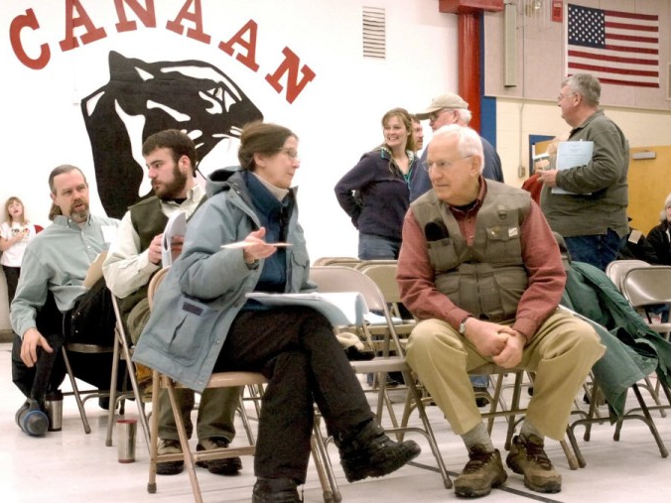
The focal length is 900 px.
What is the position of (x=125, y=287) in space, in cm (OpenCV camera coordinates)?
(-81, 14, 347)

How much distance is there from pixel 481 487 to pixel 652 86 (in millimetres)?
9706

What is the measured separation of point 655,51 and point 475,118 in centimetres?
292

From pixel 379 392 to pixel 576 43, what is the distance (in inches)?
326

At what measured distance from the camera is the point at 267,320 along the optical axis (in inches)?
106

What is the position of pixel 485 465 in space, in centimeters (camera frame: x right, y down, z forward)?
(48, 69, 290)

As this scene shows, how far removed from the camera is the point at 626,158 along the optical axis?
4672 millimetres

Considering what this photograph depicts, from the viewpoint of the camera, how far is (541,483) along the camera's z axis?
2.88 metres

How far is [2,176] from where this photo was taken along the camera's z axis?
8.39 metres

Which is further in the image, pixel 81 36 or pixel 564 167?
pixel 81 36

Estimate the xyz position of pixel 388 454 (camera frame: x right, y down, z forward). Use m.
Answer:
(0.15, 0.57, 2.52)

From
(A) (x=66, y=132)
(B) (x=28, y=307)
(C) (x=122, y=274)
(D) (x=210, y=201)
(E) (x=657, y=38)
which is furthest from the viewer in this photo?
(E) (x=657, y=38)

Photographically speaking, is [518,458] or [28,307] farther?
[28,307]

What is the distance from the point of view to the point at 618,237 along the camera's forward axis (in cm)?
460

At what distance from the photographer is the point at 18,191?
846 centimetres

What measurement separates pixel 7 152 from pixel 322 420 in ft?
17.5

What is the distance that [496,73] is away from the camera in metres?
10.4

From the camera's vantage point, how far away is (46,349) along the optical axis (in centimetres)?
399

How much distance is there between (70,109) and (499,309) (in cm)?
642

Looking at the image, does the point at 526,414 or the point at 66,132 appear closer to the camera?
the point at 526,414

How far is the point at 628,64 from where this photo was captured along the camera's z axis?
1124 centimetres

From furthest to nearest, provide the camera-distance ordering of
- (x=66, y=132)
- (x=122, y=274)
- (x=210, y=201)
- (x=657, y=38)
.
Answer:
(x=657, y=38) > (x=66, y=132) > (x=122, y=274) > (x=210, y=201)

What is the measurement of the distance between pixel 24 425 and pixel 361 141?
6.43m
